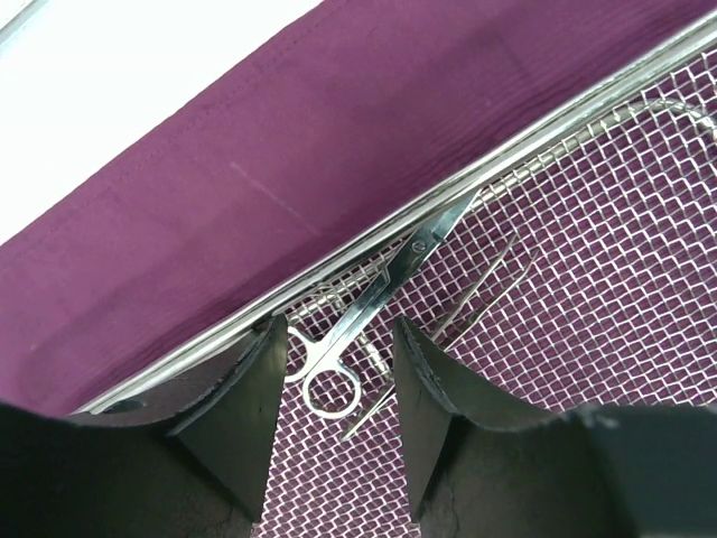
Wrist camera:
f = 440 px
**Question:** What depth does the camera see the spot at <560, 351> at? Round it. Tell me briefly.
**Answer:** The spot at <560, 351> lies at roughly 19 centimeters from the camera.

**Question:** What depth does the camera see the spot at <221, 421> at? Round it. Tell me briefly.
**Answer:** The spot at <221, 421> lies at roughly 8 centimeters from the camera.

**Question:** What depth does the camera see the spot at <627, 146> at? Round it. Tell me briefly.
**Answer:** The spot at <627, 146> lies at roughly 16 centimeters from the camera.

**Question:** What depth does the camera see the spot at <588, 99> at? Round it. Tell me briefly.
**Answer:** The spot at <588, 99> lies at roughly 16 centimeters from the camera.

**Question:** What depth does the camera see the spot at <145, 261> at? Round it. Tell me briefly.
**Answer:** The spot at <145, 261> lies at roughly 20 centimeters from the camera.

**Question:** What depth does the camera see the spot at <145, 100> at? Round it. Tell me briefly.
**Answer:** The spot at <145, 100> lies at roughly 18 centimeters from the camera.

